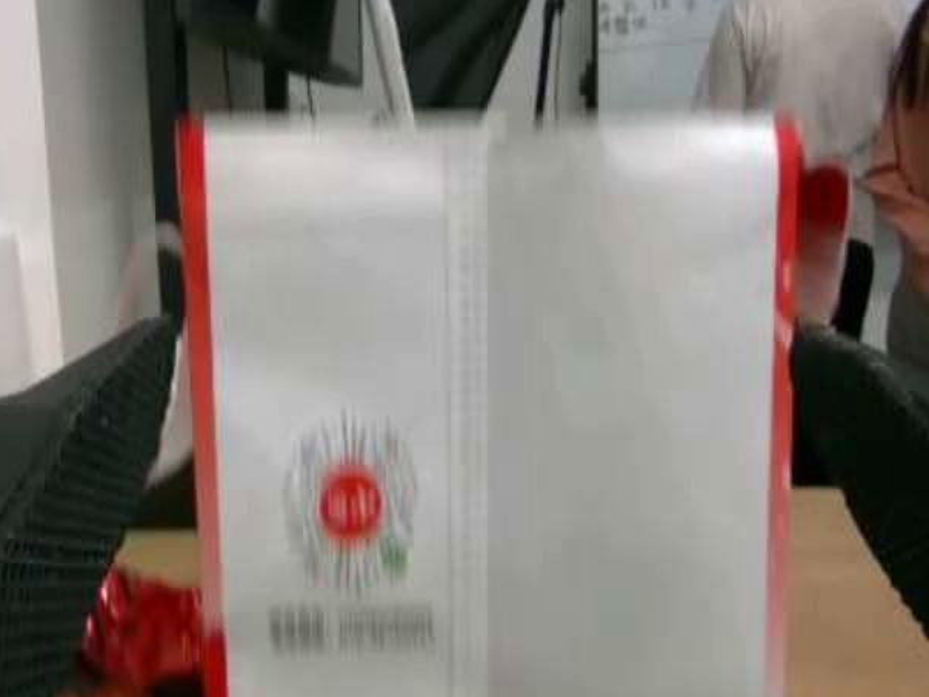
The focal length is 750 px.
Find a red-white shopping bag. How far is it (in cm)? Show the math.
Location: (488, 360)
Edge pixels: (197, 469), (788, 466)
Apparent size = sqrt((788 - 197)**2 + (469 - 466)**2) = 591 px
Actual size ~ 18.6 cm
Distance from the camera = focal length * actual size / apparent size = 750 * 18.6 / 591 = 23.6 cm
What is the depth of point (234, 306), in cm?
24.1
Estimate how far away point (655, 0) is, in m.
2.419
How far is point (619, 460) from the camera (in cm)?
23.4
